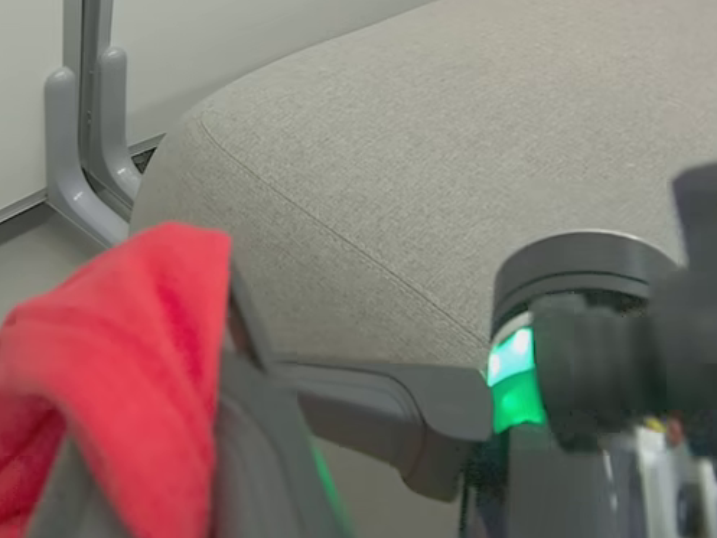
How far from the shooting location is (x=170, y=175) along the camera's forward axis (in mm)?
559

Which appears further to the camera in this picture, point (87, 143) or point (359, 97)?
point (87, 143)

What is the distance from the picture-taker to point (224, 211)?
0.522 m

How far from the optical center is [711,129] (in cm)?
65.0

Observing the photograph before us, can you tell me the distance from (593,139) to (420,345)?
24.3 cm

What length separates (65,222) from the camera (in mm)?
880

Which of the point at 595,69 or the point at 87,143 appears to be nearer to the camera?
the point at 595,69

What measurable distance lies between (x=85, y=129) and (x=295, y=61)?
32.2cm

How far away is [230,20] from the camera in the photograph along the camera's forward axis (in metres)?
0.910

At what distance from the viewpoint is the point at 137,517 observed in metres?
0.062

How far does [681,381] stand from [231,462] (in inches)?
1.72

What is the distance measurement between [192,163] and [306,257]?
0.130 m

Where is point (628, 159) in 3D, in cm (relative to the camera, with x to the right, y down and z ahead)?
(19.9, -8.4, 57.9)

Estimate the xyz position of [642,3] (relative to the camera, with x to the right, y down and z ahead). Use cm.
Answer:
(31.9, -30.4, 86.0)

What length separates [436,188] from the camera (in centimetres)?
51.0

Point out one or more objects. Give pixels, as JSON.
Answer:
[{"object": "red fabric", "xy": [90, 397]}]

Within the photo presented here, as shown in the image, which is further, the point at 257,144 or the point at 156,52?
the point at 156,52

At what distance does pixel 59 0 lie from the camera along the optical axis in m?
0.651
